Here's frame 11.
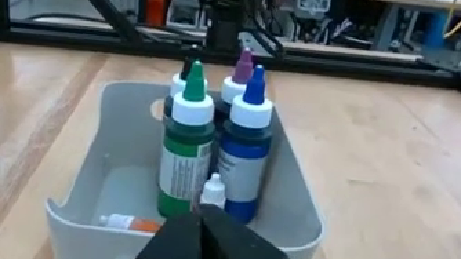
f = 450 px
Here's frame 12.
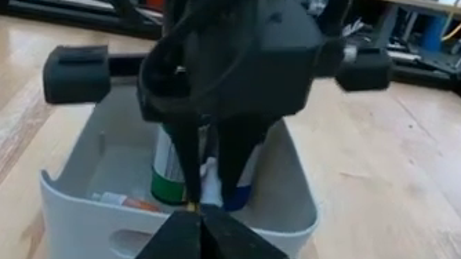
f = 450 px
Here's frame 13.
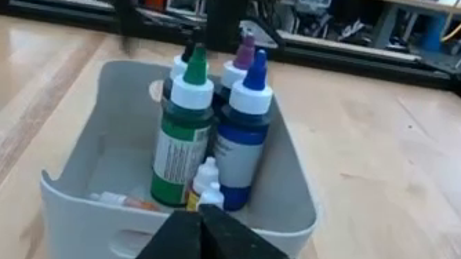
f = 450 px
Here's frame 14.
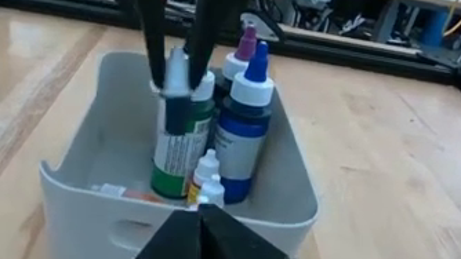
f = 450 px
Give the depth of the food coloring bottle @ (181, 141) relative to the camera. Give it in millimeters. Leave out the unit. 309
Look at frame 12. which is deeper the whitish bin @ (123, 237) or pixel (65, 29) pixel (65, 29)
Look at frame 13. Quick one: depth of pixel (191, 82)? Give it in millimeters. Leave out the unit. 300
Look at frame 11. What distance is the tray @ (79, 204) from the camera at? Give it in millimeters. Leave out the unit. 282
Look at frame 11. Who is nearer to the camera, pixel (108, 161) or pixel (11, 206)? pixel (11, 206)
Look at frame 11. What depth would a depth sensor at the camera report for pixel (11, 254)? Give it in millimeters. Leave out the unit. 277
